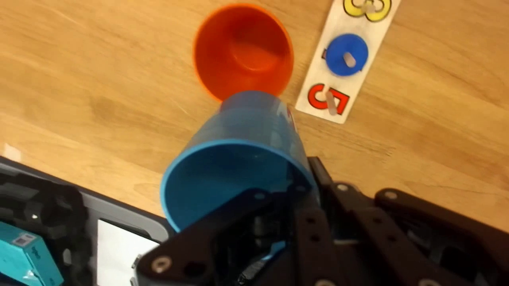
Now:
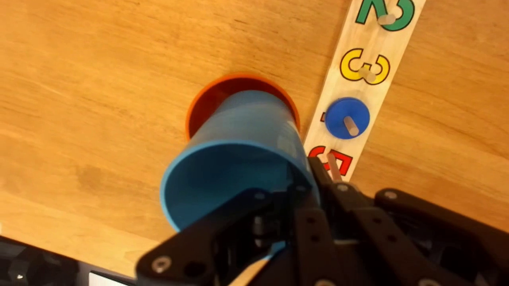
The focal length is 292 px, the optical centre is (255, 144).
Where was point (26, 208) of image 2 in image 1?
[43, 137]
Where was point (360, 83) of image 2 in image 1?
[361, 19]
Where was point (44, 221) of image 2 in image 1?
[59, 149]
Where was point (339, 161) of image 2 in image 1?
[336, 100]
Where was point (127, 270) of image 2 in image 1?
[136, 202]
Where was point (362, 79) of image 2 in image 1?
[364, 15]
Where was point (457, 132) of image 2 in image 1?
[452, 75]
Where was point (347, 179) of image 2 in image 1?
[343, 118]
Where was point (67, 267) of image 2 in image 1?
[79, 209]
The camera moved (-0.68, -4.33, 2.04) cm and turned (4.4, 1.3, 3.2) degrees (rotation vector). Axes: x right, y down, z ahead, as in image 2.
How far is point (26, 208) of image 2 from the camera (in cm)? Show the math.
In image 1: (43, 137)
Lens distortion: small
With the camera's turn undone = (43, 137) rotated by (-4.4, -1.3, -3.2) degrees = (33, 172)
Disparity in y = 172 - 208 = -36 px
Pixels from centre = 172 - 144 = 28 px
Depth = (focal length * move down - pixels from centre * move ahead) / disparity = (292 * (-4.33) - 28 * 2.04) / (-36) = (-1264.36 - 57.12) / (-36) = -1321.48 / (-36) = 36.7 cm
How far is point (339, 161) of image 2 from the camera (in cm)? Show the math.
In image 1: (336, 100)
Lens distortion: small
With the camera's turn undone = (336, 100) rotated by (-4.4, -1.3, -3.2) degrees = (326, 119)
Disparity in y = 119 - 161 = -42 px
Pixels from centre = 119 - 144 = -25 px
Depth = (focal length * move down - pixels from centre * move ahead) / disparity = (292 * (-4.33) - (-25) * 2.04) / (-42) = (-1264.36 - (-51)) / (-42) = -1213.36 / (-42) = 28.9 cm
